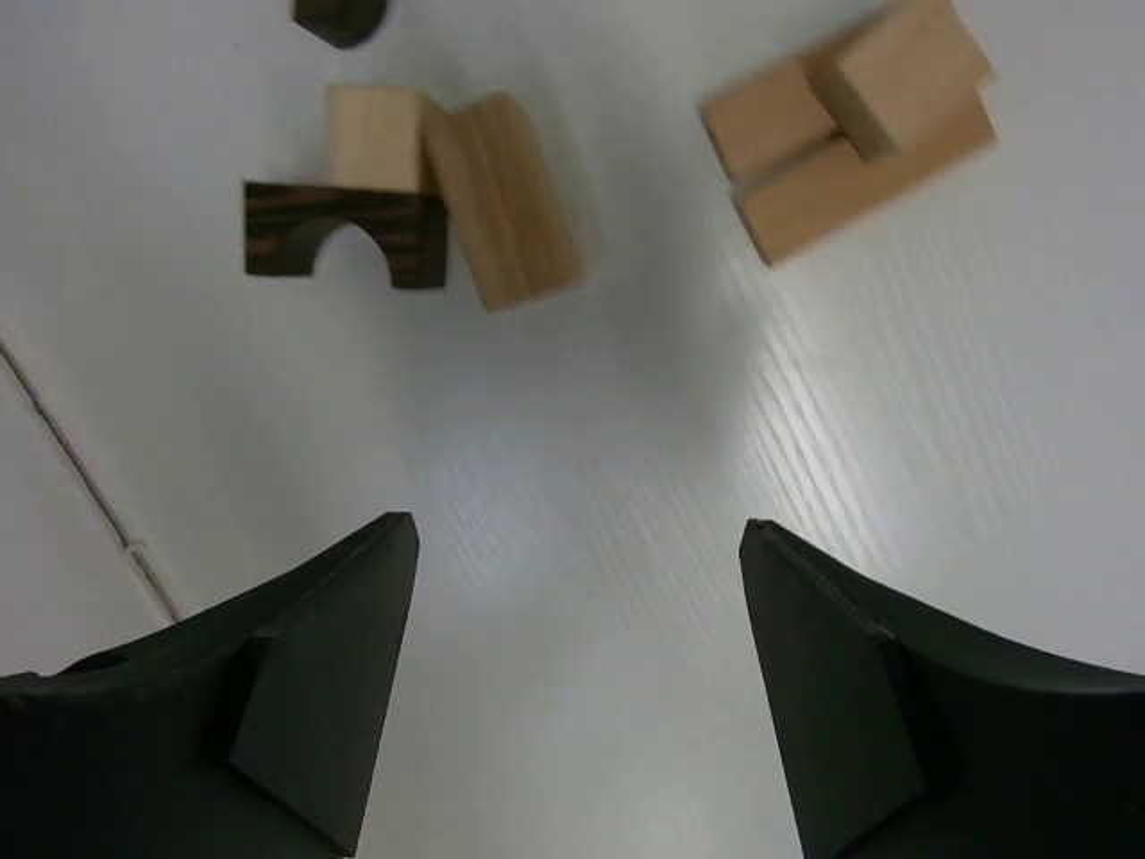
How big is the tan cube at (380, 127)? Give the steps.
True size ≈ 3.0 cm
Edge pixels: (378, 190), (382, 87)
Size in the image = √((382 − 378)² + (190 − 87)²) = 103 px
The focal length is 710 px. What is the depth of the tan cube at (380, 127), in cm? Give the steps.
Distance from the camera = focal length × true size / size in the image = 710 × 3.0 / 103 = 20.7 cm
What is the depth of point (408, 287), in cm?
22.2
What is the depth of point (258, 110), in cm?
24.3
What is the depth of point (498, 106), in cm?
20.7
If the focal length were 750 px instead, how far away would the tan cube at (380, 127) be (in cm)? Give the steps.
Distance from the camera = focal length × true size / size in the image = 750 × 3.0 / 103 = 21.8 cm
